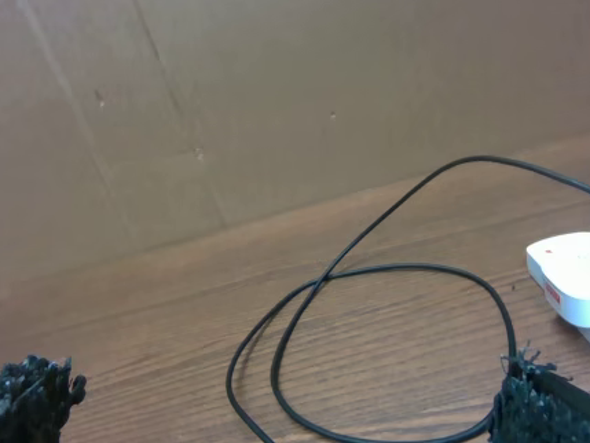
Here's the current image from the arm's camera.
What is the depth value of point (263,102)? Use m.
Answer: I'd estimate 0.587 m.
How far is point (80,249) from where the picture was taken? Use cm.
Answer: Estimated at 69.5 cm.
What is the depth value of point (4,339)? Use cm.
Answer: It's about 56.9 cm away.
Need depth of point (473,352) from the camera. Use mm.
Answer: Roughly 324 mm from the viewpoint.
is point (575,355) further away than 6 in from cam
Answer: yep
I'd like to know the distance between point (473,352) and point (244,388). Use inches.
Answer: About 7.0 in apart.
